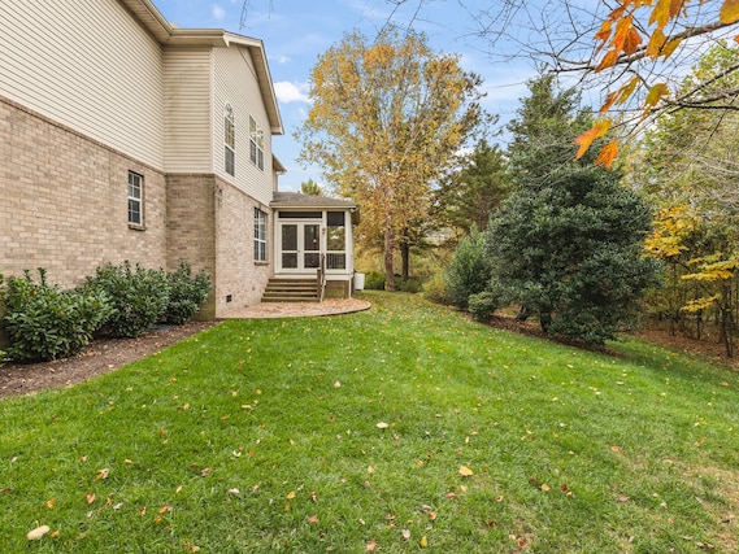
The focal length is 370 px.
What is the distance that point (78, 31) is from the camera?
6.80 meters

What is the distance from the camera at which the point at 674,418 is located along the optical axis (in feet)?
15.5

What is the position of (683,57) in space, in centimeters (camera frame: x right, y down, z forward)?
(239, -167, 284)

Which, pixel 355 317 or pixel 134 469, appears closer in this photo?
pixel 134 469

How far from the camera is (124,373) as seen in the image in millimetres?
4928

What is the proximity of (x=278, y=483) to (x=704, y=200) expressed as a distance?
1069 cm

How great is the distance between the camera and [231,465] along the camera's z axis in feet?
9.94

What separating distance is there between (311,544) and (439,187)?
22654mm

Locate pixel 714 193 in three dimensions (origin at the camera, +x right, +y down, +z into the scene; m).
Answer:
(5.81, -1.40, 6.30)

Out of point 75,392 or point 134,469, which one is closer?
point 134,469

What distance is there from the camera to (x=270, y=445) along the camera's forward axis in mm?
3365

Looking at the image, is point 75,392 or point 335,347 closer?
point 75,392

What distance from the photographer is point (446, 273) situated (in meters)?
15.1

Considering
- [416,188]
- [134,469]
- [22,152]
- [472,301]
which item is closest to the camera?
[134,469]

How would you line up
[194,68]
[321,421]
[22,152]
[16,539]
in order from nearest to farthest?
[16,539] → [321,421] → [22,152] → [194,68]

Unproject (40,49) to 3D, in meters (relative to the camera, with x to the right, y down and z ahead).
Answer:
(-5.41, -3.74, 5.99)

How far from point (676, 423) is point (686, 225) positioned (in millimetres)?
8237

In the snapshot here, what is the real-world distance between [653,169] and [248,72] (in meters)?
13.0

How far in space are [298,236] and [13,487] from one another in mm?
12724

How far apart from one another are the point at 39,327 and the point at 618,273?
37.1 feet

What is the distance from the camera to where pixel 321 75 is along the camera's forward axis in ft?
61.9

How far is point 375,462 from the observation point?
128 inches

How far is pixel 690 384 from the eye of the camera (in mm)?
7001
